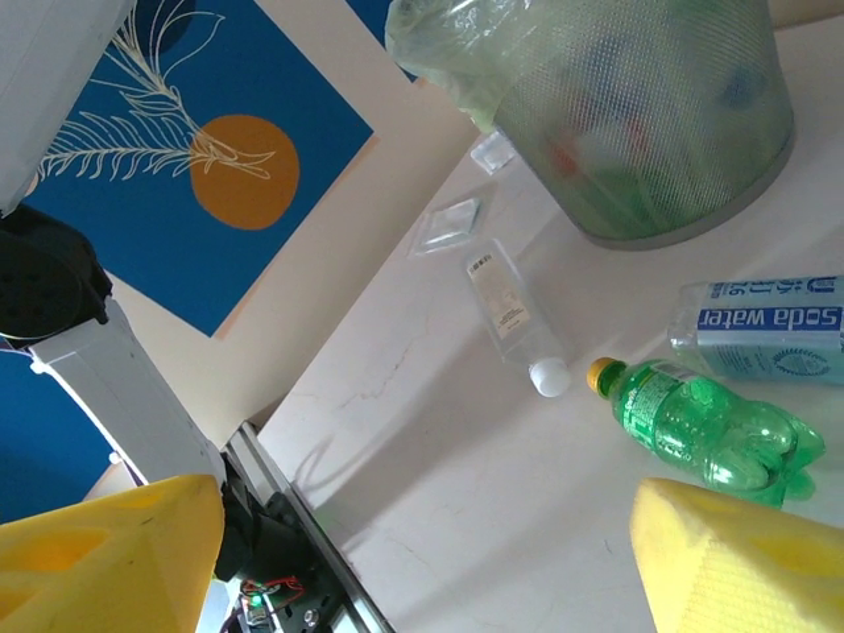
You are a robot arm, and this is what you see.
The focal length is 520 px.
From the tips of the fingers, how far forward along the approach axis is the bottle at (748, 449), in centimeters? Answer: about 15.0 cm
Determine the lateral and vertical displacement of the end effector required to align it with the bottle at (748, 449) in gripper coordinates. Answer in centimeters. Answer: right: 17.6 cm, down: 11.7 cm
